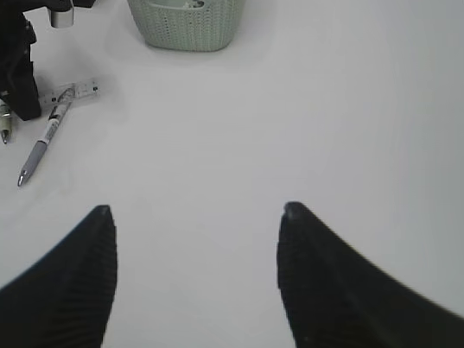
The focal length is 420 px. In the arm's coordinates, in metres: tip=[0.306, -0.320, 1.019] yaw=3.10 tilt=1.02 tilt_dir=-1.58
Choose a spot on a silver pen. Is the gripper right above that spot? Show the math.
Silver pen: at (60, 110)
Going straight down, the gripper lands at: (203, 345)
Offset right in the picture ≈ -0.164 m
Offset up in the picture ≈ 0.253 m
Picture right, in the arm's axes = (cos(yaw), sin(yaw)) = (cos(3.10), sin(3.10)) = (-0.999, 0.042)
Picture up, in the arm's axes = (-sin(yaw), cos(yaw)) = (-0.042, -0.999)
Move = offset right × picture right + offset up × picture up = -0.164 × (-0.999, 0.042) + 0.253 × (-0.042, -0.999) = (0.153, -0.260) m
New position = tip + move = (0.306, -0.320) + (0.153, -0.260) = (0.459, -0.580) m
Distance to move = √(0.153² + (-0.260)²) = 0.302 m
Lined up (within 0.02 m)? 0.302 ≥ 0.02, so no
